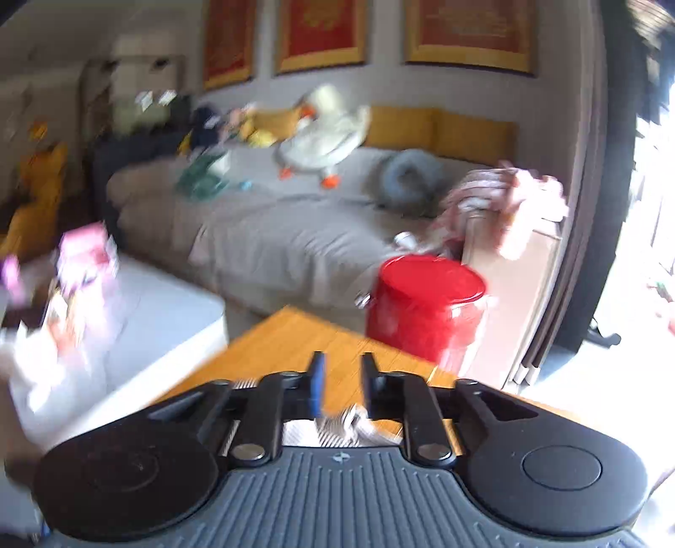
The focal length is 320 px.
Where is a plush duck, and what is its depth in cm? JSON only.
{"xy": [329, 132], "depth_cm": 155.5}
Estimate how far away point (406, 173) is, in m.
1.316
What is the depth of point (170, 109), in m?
2.230
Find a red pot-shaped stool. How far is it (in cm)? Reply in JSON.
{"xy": [427, 305], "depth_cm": 53.9}
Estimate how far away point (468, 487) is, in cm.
4.7
